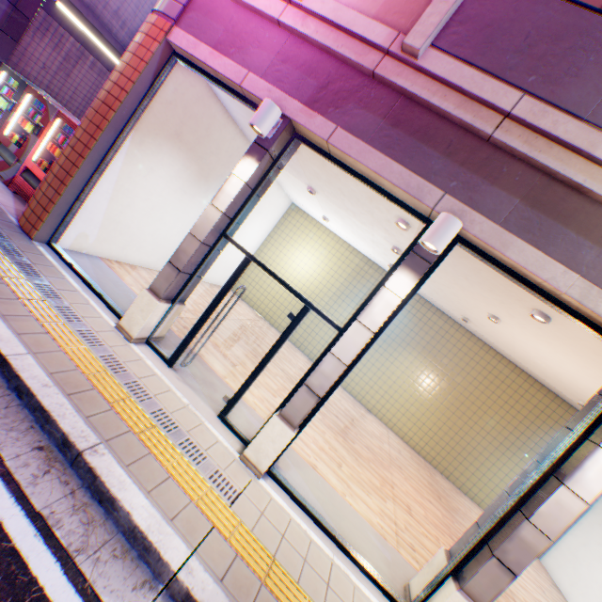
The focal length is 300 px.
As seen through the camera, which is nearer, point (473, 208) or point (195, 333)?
point (473, 208)

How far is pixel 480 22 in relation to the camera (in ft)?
12.0

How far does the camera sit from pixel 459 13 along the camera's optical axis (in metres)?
3.74

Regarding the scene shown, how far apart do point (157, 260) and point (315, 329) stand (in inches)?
239

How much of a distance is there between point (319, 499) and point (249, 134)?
7.85 m

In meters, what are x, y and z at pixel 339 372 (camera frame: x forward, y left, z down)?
(4.02, -0.51, 0.95)

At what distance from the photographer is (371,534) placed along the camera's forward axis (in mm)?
4758

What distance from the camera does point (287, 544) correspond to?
3531mm

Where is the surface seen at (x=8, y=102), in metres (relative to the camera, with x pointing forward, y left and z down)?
(7.07, 6.86, -4.65)

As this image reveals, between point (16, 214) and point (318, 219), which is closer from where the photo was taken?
point (16, 214)

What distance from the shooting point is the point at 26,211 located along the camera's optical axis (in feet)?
18.4

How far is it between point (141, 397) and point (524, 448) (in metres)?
11.5

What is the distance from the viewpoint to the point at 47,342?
12.1 feet

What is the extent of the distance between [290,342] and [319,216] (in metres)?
4.86

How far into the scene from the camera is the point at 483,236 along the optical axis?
3674 millimetres

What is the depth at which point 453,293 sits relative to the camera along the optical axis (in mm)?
7418

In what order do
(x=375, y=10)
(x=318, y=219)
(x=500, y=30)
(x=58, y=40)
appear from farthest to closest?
(x=318, y=219) > (x=58, y=40) > (x=375, y=10) > (x=500, y=30)

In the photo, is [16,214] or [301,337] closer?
[16,214]

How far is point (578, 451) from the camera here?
343 centimetres

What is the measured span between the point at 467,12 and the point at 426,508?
9081 millimetres

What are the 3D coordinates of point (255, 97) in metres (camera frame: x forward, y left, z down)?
(4.63, 0.70, -3.13)

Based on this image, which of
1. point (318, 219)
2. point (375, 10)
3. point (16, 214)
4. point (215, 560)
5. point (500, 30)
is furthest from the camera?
point (318, 219)

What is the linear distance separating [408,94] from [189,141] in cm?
484
